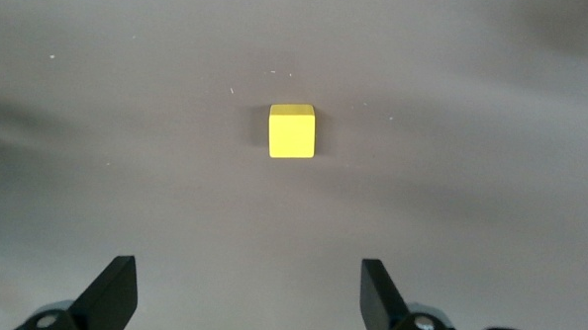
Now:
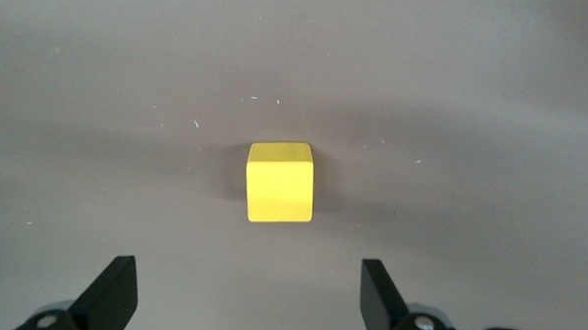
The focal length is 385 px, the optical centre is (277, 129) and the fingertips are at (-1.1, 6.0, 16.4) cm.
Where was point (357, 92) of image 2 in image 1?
[348, 69]
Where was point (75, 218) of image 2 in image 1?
[139, 161]
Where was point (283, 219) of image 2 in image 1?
[294, 156]
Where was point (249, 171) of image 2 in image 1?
[271, 123]
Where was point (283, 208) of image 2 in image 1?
[294, 148]
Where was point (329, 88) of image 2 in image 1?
[327, 65]
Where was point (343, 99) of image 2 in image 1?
[338, 73]
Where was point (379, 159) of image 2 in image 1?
[363, 117]
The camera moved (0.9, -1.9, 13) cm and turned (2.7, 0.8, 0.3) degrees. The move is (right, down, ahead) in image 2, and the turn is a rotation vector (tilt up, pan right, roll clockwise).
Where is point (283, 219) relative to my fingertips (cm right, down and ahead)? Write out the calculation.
In image 1: (294, 156)
Lens distortion: small
Without the rotation = (294, 156) rotated by (-2.7, -0.8, -0.3) degrees = (289, 174)
Disparity in y = 174 - 219 = -45 px
Pixels from centre = 174 - 129 = 45 px
Depth = (focal length * move down - pixels from centre * move ahead) / disparity = (385 * (-1.9) - 45 * 13) / (-45) = (-731.5 - 585) / (-45) = -1316.5 / (-45) = 29.3 cm
Right of the camera ~ 0.5 cm
Down from the camera ~ 7.0 cm
From the fingertips = (right, down, depth) - fingertips = (0.5, 7.0, 29.3) - (-1.1, 6.0, 16.4) = (1.6, 1.0, 12.9) cm
Between the fingers? no
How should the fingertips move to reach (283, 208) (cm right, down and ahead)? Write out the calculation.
In image 1: (294, 148)
Lens distortion: small
Without the rotation = (294, 148) rotated by (-2.7, -0.8, -0.3) degrees = (289, 166)
Disparity in y = 166 - 208 = -42 px
Pixels from centre = 166 - 129 = 37 px
Depth = (focal length * move down - pixels from centre * move ahead) / disparity = (385 * (-1.9) - 37 * 13) / (-42) = (-731.5 - 481) / (-42) = -1212.5 / (-42) = 28.9 cm
Right of the camera = (x - centre x) * depth / focal length = (283 - 277) * 28.9 / 385 = 0.5 cm
Down from the camera = (y - centre y) * depth / focal length = (208 - 129) * 28.9 / 385 = 5.9 cm
From the fingertips = (right, down, depth) - fingertips = (0.5, 5.9, 28.9) - (-1.1, 6.0, 16.4) = (1.6, -0.1, 12.5) cm
Between the fingers? no
